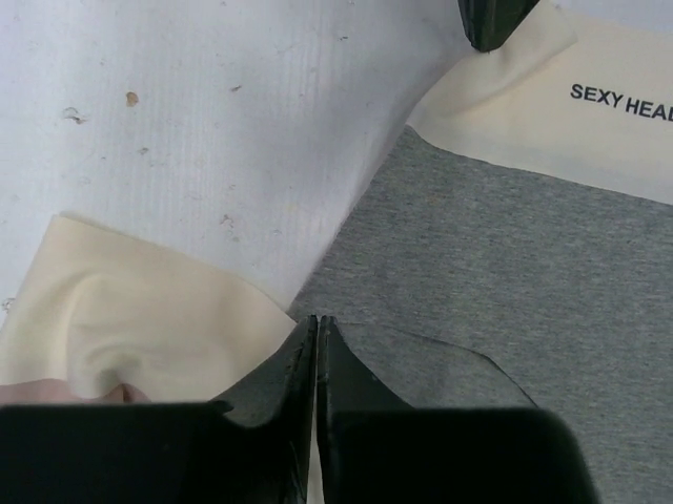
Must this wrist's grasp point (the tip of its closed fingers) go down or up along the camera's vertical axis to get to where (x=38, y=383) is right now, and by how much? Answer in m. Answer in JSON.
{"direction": "down", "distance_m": 0.033}

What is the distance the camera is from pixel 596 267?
18.2cm

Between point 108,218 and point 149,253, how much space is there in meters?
0.02

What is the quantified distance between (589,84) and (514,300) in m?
0.10

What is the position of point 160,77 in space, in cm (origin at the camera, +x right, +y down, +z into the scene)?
(-8.2, -8.0, 18.1)

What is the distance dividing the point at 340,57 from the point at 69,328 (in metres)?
0.17

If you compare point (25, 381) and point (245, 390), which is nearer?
point (245, 390)

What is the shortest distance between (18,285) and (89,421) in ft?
0.64

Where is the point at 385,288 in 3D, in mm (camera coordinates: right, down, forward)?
(19, 15, 182)

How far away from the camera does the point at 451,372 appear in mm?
182

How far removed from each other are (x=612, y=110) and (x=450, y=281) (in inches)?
4.18

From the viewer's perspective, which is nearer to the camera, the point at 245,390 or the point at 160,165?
the point at 245,390

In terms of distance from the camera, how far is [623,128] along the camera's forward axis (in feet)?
0.60

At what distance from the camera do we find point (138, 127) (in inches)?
7.15

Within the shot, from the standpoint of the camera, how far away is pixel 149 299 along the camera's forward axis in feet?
0.60

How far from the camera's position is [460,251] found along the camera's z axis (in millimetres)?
182

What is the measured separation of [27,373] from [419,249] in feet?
0.60

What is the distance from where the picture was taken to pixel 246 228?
0.18 m

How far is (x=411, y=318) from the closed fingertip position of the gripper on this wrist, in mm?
51

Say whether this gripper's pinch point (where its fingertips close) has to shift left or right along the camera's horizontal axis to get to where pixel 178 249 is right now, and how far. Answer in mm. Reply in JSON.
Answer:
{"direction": "left", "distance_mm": 66}

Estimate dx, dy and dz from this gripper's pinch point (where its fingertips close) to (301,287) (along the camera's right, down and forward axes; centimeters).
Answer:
(-1.1, -1.0, 3.5)

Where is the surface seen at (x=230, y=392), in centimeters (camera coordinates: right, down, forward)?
(-2.3, 2.8, 8.3)

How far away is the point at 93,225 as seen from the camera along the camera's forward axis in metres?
0.18

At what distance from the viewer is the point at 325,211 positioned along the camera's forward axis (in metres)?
0.18
